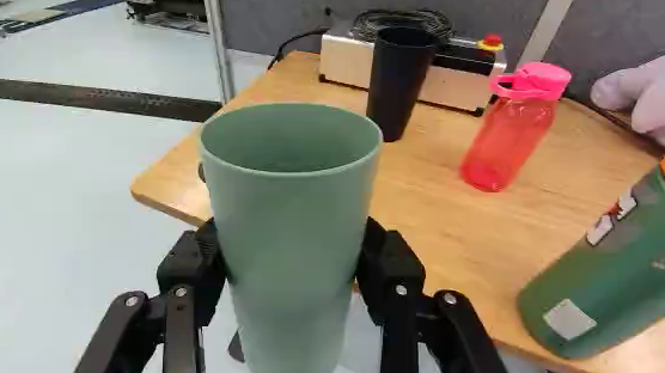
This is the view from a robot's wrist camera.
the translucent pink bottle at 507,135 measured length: 17.7 centimetres
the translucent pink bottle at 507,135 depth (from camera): 35.4 centimetres
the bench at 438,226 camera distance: 36.5 centimetres
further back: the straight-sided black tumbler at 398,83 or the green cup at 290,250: the straight-sided black tumbler
